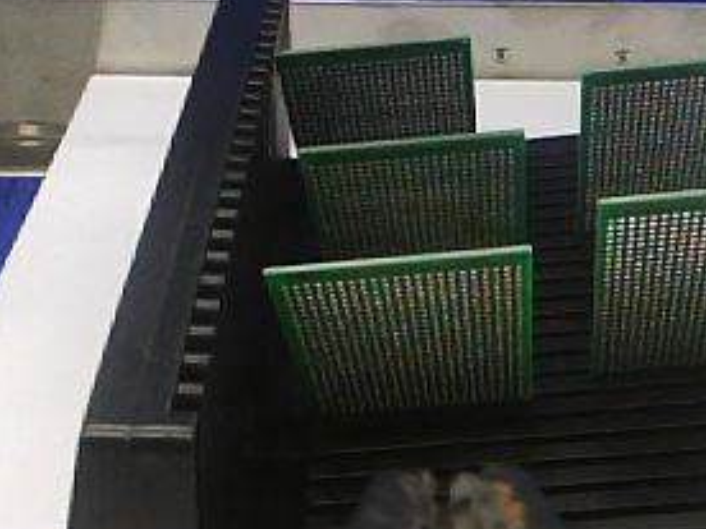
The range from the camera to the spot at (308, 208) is 35.9 cm.
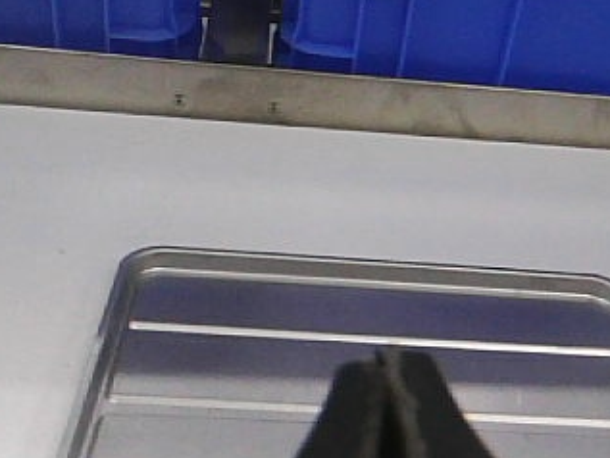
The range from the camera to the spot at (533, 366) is 40.3 cm.
